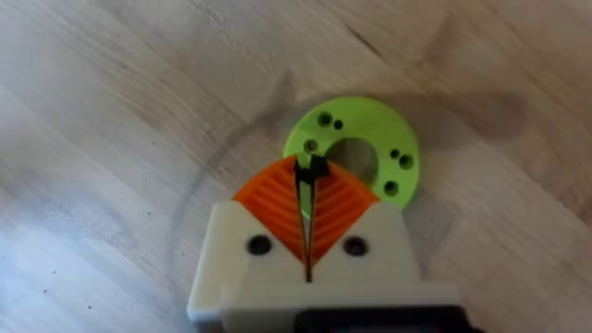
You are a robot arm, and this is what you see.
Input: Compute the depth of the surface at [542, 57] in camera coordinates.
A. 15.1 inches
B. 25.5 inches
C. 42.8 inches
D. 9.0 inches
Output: D
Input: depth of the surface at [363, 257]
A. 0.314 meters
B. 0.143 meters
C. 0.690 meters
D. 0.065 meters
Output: B
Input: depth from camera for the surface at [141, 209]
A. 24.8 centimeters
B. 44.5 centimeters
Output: A
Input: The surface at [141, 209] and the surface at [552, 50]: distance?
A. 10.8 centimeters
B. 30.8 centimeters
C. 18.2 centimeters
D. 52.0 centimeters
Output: B
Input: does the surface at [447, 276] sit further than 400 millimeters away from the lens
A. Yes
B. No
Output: B
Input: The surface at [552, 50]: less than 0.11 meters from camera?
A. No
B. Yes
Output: A
